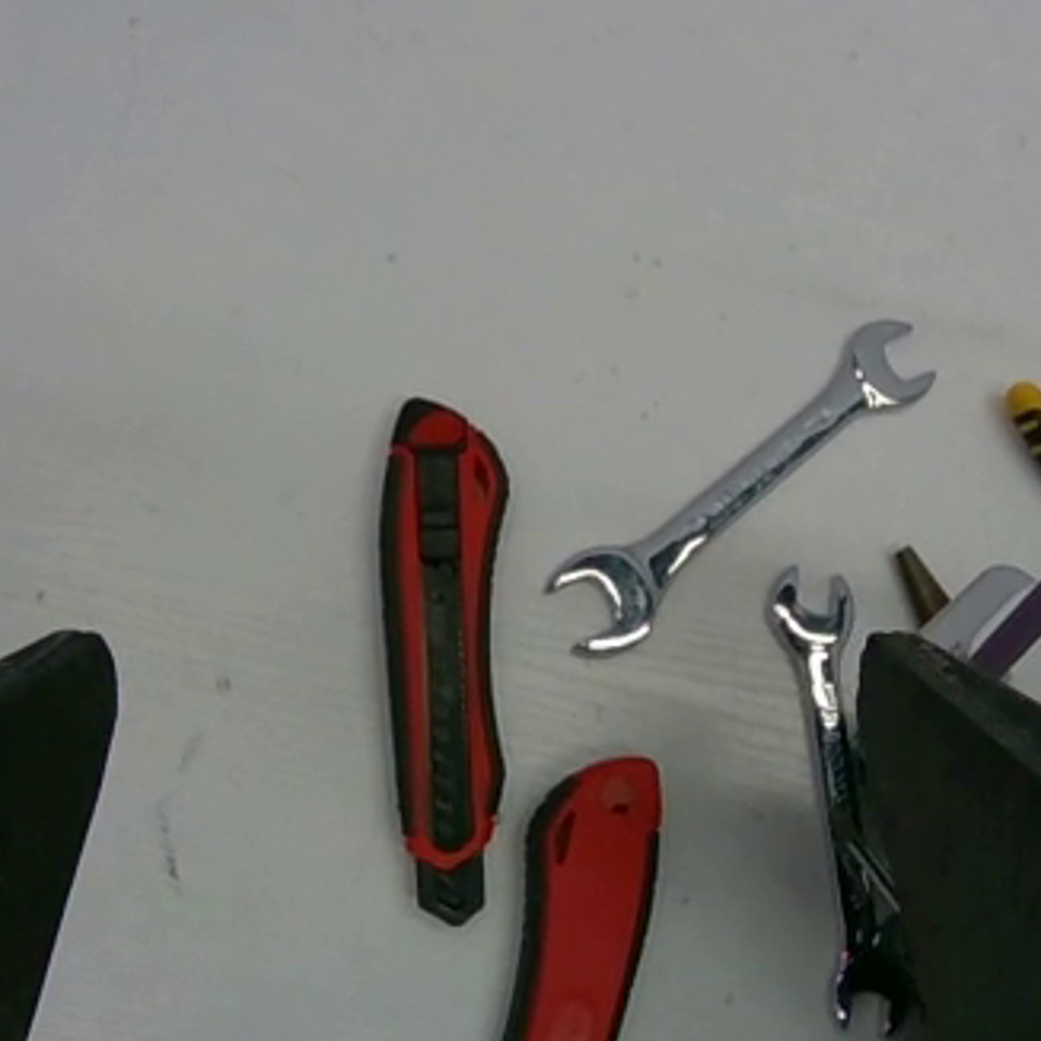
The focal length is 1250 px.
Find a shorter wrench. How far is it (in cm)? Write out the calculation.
Position in the image: (873, 966)
Edges: (811, 613), (869, 991)
Apparent size = sqrt((869 - 811)^2 + (991 - 613)^2) = 382 px
True size: about 12.0 cm
Depth = focal length * true size / apparent size = 1250 * 12.0 / 382 = 39.3 cm
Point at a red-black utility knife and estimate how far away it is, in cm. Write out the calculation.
Position in the image: (447, 482)
Edges: (439, 918), (445, 408)
Apparent size = sqrt((445 - 439)^2 + (918 - 408)^2) = 510 px
True size: about 15.4 cm
Depth = focal length * true size / apparent size = 1250 * 15.4 / 510 = 37.7 cm
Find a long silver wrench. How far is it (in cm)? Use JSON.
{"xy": [631, 571], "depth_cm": 40.4}
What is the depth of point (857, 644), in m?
0.416
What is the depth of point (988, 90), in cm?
48.9
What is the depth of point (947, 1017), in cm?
11.9
